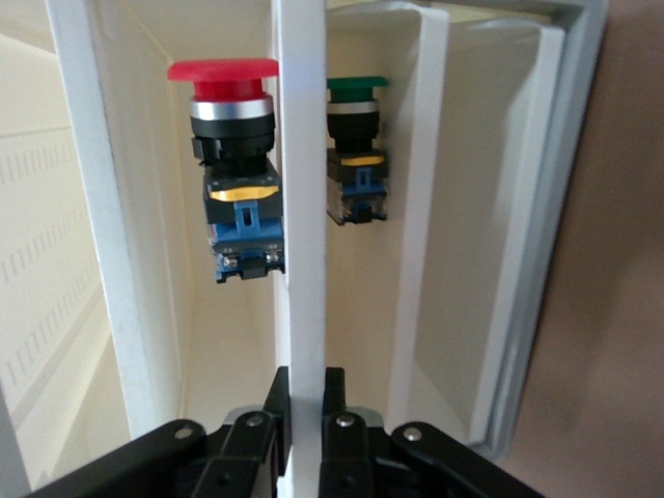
Prompt: For this image, is the green-capped button @ (356, 145) less than 10cm away from the camera? Answer yes or no.
Response: No.

Prompt: Which is closer: the point at (436, 468), the point at (114, 312)?
Response: The point at (436, 468).

Prompt: Depth of the point at (123, 432) from the viewer?
Response: Around 26.7cm.

Prompt: Which lies at a shorter distance from the camera: the point at (270, 40) or the point at (133, 122)?
Response: The point at (133, 122).

